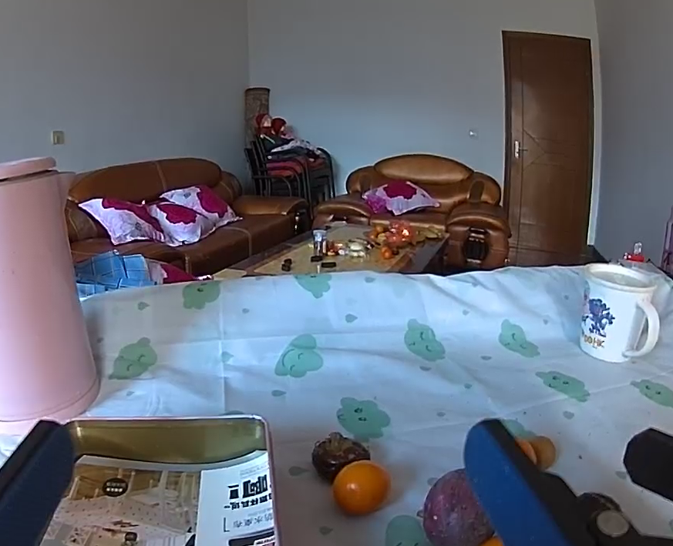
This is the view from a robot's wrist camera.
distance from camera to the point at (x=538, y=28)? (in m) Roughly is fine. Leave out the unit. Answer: 3.72
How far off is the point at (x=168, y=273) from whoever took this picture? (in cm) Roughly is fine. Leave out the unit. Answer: 170
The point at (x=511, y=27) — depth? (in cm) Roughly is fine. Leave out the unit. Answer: 379
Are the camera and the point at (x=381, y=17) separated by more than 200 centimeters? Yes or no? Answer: Yes
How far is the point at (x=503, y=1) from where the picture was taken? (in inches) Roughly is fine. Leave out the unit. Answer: 147
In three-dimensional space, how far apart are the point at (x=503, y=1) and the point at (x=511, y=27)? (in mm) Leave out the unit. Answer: 275
